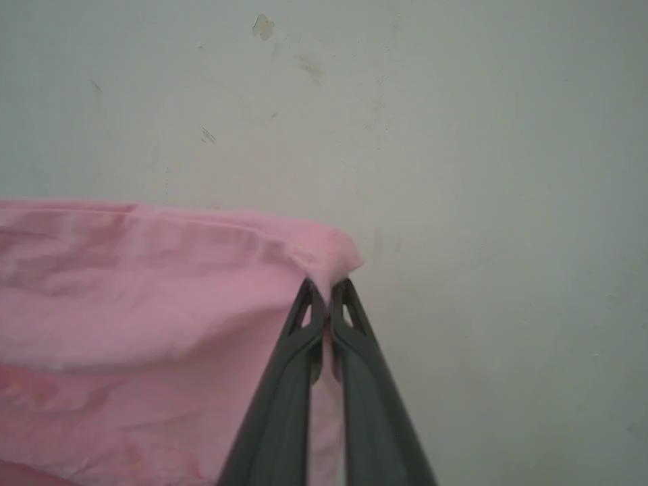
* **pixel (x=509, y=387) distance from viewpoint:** 31 centimetres
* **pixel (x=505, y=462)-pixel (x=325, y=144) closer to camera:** pixel (x=325, y=144)
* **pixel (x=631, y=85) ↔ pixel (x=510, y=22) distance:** 8 centimetres
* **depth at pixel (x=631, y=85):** 19 centimetres
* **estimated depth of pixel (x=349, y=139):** 25 centimetres
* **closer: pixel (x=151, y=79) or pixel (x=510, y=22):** pixel (x=510, y=22)
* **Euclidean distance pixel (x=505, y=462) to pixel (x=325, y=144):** 39 centimetres
